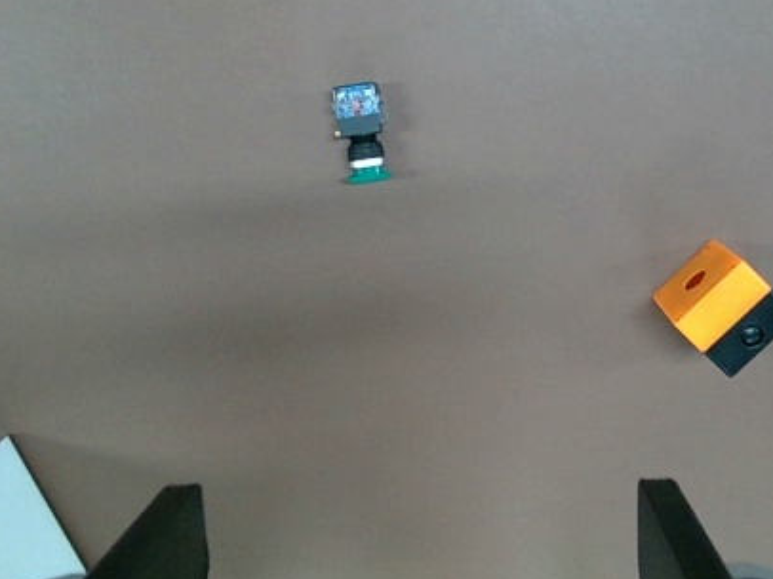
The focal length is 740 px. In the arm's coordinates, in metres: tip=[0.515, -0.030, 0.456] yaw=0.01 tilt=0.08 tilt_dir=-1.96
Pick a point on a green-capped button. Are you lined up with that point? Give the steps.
Green-capped button: pixel (362, 128)
Spot straight below the gripper: (469, 192)
Error right in the picture: about -0.083 m
Error up in the picture: about 0.056 m
Picture right, in the arm's axes = (cos(yaw), sin(yaw)) = (cos(0.01), sin(0.01)) = (1.000, 0.010)
Picture up, in the arm's axes = (-sin(yaw), cos(yaw)) = (-0.010, 1.000)
Move = error right * picture right + error up * picture up = -0.083 * (1.000, 0.010) + 0.056 * (-0.010, 1.000) = (-0.084, 0.055) m
New position = tip + move = (0.515, -0.030) + (-0.084, 0.055) = (0.431, 0.025) m
Distance to move = sqrt((-0.084)^2 + 0.055^2) = 0.100 m
Lined up (within 0.02 m)? 0.100 >= 0.02, so no
